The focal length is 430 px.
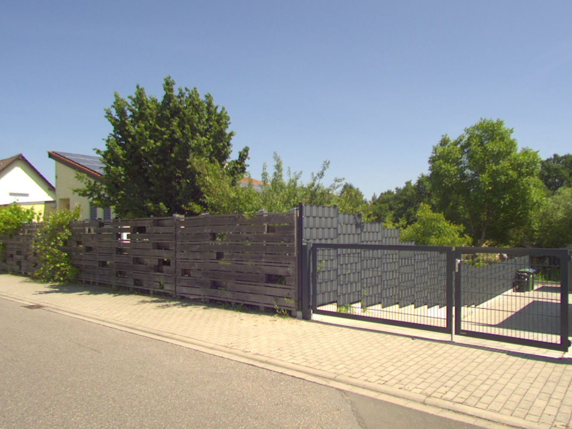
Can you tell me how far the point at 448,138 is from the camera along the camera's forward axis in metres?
36.1

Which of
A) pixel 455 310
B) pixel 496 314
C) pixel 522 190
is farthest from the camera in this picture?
pixel 522 190

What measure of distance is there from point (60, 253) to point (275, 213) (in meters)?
8.43

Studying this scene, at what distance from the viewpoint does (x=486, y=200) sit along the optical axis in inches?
1222

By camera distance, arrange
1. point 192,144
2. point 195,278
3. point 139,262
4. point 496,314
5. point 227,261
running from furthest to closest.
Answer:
point 496,314
point 139,262
point 192,144
point 195,278
point 227,261

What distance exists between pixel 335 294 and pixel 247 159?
4.58m

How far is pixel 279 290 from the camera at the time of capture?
7841 millimetres

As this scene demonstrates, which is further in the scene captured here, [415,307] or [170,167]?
[415,307]

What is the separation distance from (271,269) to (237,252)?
0.87 m

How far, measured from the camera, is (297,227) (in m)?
7.65

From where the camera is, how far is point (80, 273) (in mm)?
12759

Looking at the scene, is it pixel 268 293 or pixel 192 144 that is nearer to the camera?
pixel 268 293

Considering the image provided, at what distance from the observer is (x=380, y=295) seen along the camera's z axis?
990 centimetres

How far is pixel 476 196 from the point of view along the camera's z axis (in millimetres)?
31164

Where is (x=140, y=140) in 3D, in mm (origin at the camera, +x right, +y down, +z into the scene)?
(-3327, -1637, 10030)

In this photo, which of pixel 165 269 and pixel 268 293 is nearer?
pixel 268 293

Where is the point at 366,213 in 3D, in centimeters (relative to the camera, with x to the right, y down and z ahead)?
(173, -1, 915)

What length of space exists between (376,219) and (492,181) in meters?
24.9

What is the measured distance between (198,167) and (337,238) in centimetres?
314

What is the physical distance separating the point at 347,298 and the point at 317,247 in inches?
72.0

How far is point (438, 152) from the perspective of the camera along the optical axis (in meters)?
34.3

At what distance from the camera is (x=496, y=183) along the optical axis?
3095 centimetres

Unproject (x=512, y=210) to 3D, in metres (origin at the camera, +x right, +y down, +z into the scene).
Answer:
(16.85, -0.28, 31.79)
